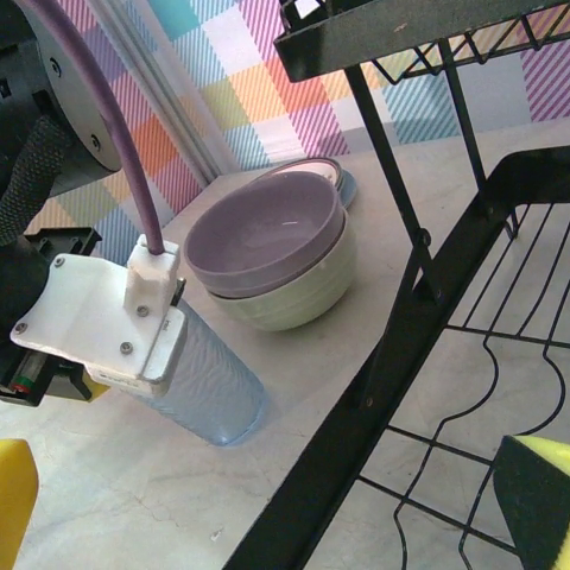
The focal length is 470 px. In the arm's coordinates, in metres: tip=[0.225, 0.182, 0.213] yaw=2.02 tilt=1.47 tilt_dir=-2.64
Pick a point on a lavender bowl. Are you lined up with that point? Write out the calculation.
Lavender bowl: at (264, 226)
Spot straight below the gripper: below the picture
Gap right in the picture ~ -0.058 m
Gap up in the picture ~ 0.392 m
Picture right, in the arm's axes = (cos(yaw), sin(yaw)) = (cos(2.02), sin(2.02)) = (-0.434, 0.901)
Picture up, in the arm's axes = (-sin(yaw), cos(yaw)) = (-0.901, -0.434)
Move = gap right * picture right + gap up * picture up = -0.058 * (-0.434, 0.901) + 0.392 * (-0.901, -0.434) = (-0.328, -0.222) m
Goal = tip + move = (0.225, 0.182) + (-0.328, -0.222) = (-0.103, -0.040) m
Length of the move = sqrt((-0.328)**2 + (-0.222)**2) = 0.396 m
Lined up (within 0.02 m)? 0.396 >= 0.02, so no
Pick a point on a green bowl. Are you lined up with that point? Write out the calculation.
Green bowl: at (292, 297)
Spot straight below the gripper: below the picture
Gap right in the picture ~ -0.040 m
Gap up in the picture ~ 0.267 m
Picture right, in the arm's axes = (cos(yaw), sin(yaw)) = (cos(2.02), sin(2.02)) = (-0.434, 0.901)
Picture up, in the arm's axes = (-sin(yaw), cos(yaw)) = (-0.901, -0.434)
Move = gap right * picture right + gap up * picture up = -0.040 * (-0.434, 0.901) + 0.267 * (-0.901, -0.434) = (-0.223, -0.152) m
Goal = tip + move = (0.225, 0.182) + (-0.223, -0.152) = (0.002, 0.030) m
Length of the move = sqrt((-0.223)**2 + (-0.152)**2) = 0.270 m
Lined up (within 0.02 m)? 0.270 >= 0.02, so no
